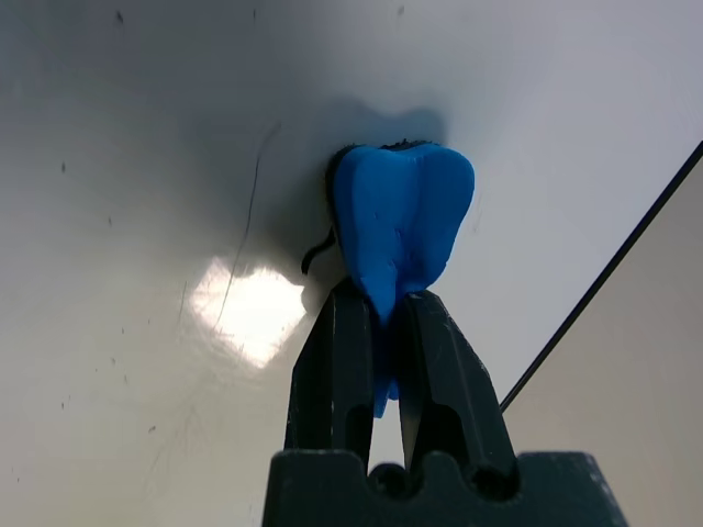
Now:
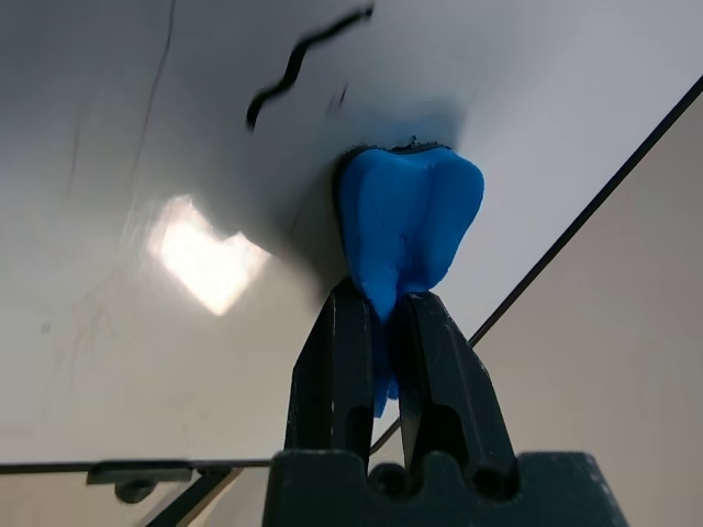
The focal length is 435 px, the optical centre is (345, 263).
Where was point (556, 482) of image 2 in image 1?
on the gripper
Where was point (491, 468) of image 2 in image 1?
on the gripper
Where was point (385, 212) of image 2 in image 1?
moved
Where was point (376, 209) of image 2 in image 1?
moved
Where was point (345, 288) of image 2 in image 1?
on the gripper
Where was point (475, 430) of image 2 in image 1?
on the gripper
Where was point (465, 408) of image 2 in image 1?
on the gripper
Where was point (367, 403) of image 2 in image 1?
on the gripper
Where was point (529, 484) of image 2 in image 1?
on the gripper
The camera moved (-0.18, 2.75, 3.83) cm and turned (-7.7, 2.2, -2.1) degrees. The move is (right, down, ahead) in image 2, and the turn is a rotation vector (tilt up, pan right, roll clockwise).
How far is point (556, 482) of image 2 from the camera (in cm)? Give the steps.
In image 1: it moves with the camera, so can't triangulate
Depth ≈ 6.1 cm
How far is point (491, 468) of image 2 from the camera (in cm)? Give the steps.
In image 1: it moves with the camera, so can't triangulate
Depth ≈ 6.8 cm
